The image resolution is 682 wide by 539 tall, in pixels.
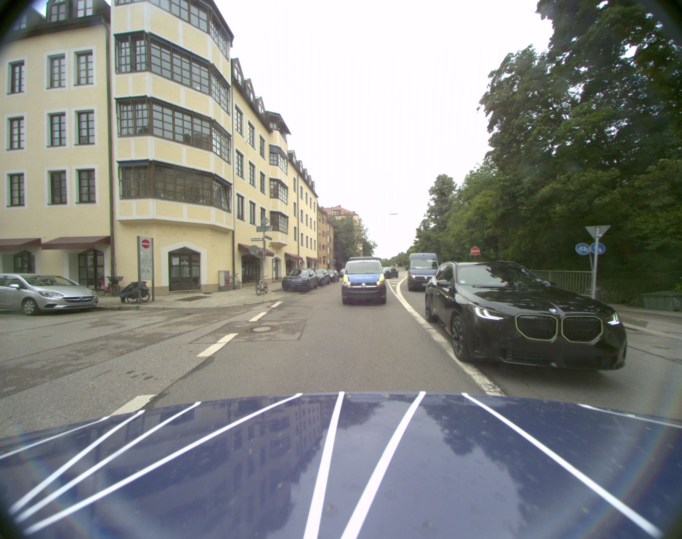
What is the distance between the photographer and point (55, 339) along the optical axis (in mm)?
5942

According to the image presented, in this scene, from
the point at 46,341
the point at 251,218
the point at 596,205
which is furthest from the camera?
the point at 251,218

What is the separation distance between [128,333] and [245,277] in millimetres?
12769

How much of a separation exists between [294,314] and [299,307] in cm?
150

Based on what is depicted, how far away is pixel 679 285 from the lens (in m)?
10.4

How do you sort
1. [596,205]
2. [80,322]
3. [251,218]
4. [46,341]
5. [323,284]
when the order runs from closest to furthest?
1. [46,341]
2. [80,322]
3. [596,205]
4. [251,218]
5. [323,284]

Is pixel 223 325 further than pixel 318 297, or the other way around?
pixel 318 297

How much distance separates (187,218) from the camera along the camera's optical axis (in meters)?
13.1

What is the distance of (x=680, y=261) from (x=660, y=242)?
40.0 inches

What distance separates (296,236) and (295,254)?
8.98 feet

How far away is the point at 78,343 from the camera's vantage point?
18.5ft

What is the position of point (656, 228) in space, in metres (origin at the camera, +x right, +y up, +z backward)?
(13.20, 1.81, -10.06)

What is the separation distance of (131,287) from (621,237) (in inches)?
963

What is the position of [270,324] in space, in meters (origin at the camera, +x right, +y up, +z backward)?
(-2.20, -1.59, -7.33)

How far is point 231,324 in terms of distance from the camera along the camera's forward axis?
7.48 meters

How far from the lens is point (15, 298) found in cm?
819

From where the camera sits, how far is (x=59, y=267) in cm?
1322

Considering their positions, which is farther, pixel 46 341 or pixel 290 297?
pixel 290 297

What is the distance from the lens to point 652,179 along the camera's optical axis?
9.89 metres

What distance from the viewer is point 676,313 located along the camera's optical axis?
9886 millimetres

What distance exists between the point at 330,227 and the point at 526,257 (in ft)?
144

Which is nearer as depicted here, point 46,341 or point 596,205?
point 46,341

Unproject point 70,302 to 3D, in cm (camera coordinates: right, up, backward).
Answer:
(-975, -109, -858)
